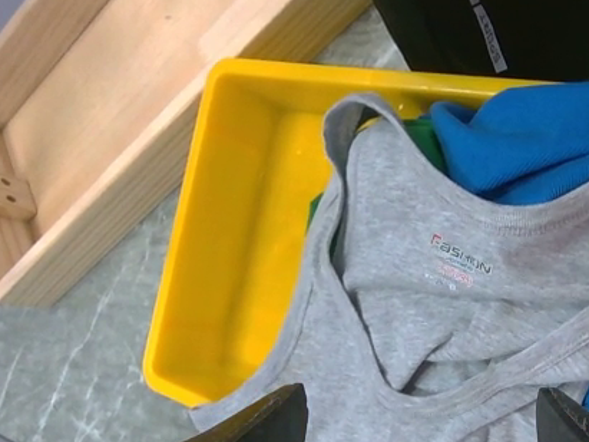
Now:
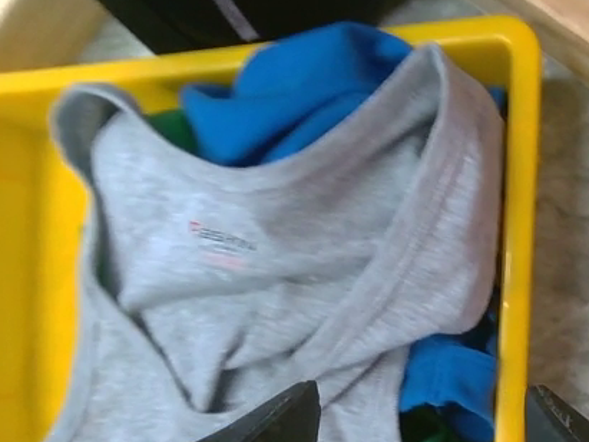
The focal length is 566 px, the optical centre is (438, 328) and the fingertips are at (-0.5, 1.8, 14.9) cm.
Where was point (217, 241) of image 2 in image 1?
[454, 257]
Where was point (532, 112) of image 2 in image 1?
out of view
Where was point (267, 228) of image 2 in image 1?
[506, 259]
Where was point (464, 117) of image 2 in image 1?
out of view
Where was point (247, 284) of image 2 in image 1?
[465, 295]
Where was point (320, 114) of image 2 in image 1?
[570, 165]
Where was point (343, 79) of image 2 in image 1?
out of view
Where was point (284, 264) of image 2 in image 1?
[511, 291]
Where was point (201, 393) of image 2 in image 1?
[401, 375]
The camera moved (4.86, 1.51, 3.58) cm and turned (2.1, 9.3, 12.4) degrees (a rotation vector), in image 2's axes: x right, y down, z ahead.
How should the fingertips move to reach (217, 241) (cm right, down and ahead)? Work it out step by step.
Match in image 1: (454, 257)
Lens distortion: small
Corrected for the turn = (454, 257) rotated by (-2.1, -9.3, -12.4) degrees = (349, 285)
Parallax in x = 349 - 217 = 132 px
Pixels from centre = 349 - 438 = -89 px
Depth = (focal length * move right - pixels from centre * move ahead) / parallax = (566 * 4.86 - (-89) * 3.58) / 132 = (2750.76 - (-318.62)) / 132 = 3069.38 / 132 = 23.3 cm
Right of the camera = (x - centre x) * depth / focal length = (217 - 438) * 23.3 / 566 = -9.1 cm
Down from the camera = (y - centre y) * depth / focal length = (241 - 328) * 23.3 / 566 = -3.6 cm
From the fingertips = (right, down, depth) - fingertips = (-9.1, -3.6, 23.3) - (-0.5, 1.8, 14.9) = (-8.6, -5.4, 8.4) cm
Would the fingertips close on that exact spot? no
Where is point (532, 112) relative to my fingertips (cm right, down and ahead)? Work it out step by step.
Match in image 1: out of view, so can't triangulate
Depth ~ 23.7 cm
Right of the camera = (x - centre x) * depth / focal length = (532 - 438) * 23.7 / 566 = 3.9 cm
Down from the camera = (y - centre y) * depth / focal length = (112 - 328) * 23.7 / 566 = -9.0 cm
From the fingertips = (right, down, depth) - fingertips = (3.9, -9.0, 23.7) - (-0.5, 1.8, 14.9) = (4.4, -10.8, 8.8) cm
Would the fingertips close on that exact spot? no
